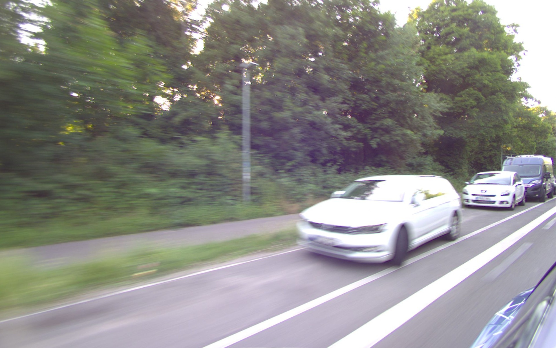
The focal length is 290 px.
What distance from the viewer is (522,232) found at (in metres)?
7.14

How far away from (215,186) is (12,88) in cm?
583

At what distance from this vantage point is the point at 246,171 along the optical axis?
11.5 metres

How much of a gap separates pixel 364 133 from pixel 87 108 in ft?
50.2

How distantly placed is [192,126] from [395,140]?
13768 mm

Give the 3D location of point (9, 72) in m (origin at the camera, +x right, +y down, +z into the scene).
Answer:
(-5.08, -1.81, 5.52)

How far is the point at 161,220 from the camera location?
8131mm

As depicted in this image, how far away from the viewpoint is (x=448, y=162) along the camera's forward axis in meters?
29.9

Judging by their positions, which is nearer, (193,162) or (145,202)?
(145,202)

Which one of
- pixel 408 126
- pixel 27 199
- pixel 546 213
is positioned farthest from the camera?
pixel 408 126

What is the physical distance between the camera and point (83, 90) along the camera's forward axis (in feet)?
23.5

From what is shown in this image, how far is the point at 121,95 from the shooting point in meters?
8.66

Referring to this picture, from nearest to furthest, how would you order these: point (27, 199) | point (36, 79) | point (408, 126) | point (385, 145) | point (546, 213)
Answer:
point (36, 79) < point (27, 199) < point (546, 213) < point (408, 126) < point (385, 145)

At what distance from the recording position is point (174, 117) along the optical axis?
1530cm

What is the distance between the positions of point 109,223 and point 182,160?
2.93 m

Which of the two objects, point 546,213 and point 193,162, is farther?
point 546,213

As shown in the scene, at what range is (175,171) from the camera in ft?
32.5

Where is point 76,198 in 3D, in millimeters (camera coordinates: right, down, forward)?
(-5446, 744, 7909)

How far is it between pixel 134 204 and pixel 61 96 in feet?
11.0

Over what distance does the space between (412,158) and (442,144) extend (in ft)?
26.9

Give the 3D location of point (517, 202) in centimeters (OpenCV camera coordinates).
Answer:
(1221, 153, 1440)

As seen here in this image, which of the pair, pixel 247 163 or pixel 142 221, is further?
pixel 247 163

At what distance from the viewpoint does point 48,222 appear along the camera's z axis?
727 cm
